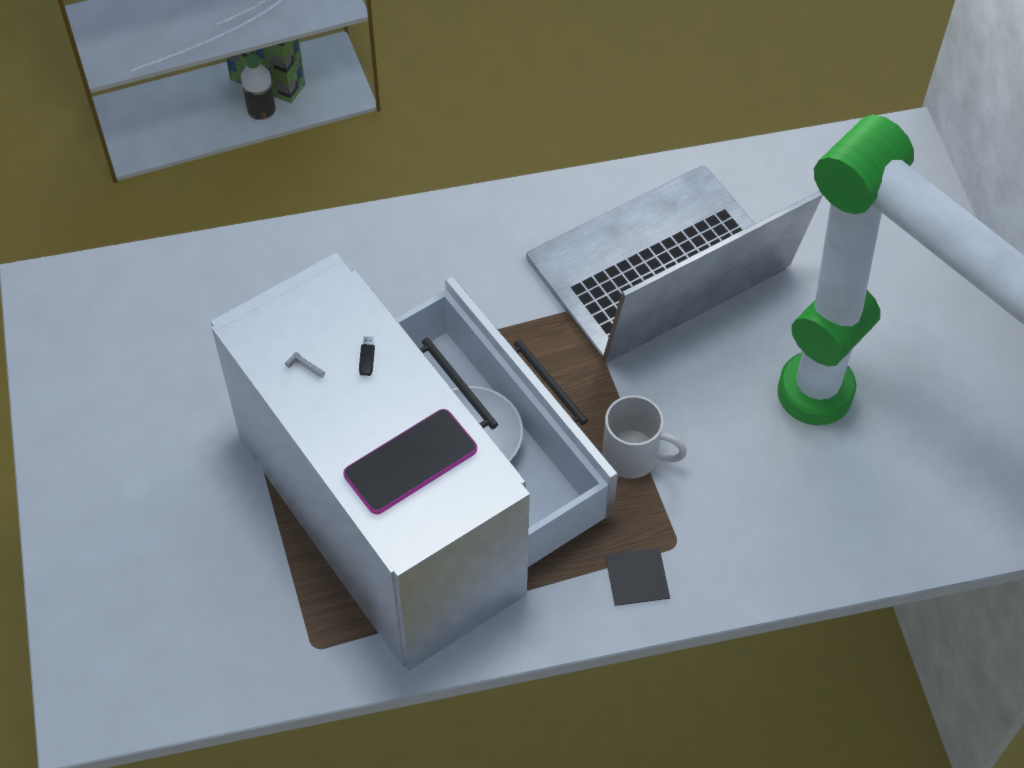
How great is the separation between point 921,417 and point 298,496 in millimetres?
837

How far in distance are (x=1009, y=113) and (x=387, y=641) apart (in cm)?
108.4

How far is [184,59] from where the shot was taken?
3.509 metres

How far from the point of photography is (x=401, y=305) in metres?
2.405

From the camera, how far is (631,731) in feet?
10.067

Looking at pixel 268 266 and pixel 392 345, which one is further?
pixel 268 266

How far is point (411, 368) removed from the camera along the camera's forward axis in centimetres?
203.2

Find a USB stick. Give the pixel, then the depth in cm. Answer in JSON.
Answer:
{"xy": [367, 356], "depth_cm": 203.1}

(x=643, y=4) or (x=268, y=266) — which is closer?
(x=268, y=266)

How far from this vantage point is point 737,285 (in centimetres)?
238.1

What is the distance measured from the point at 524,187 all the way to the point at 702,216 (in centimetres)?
26.2

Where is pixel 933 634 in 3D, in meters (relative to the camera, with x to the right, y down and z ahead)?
(0.733, 0.436, 3.004)

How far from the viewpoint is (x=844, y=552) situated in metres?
2.207

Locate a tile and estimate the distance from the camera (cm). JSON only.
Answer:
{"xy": [637, 576], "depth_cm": 218.4}

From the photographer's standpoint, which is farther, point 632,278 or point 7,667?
point 7,667

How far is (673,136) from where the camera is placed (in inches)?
149.16

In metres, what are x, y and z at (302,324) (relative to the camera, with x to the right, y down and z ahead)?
(-0.250, -0.071, 2.064)

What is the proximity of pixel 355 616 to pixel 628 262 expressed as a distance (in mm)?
646

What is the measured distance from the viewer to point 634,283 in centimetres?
241.0
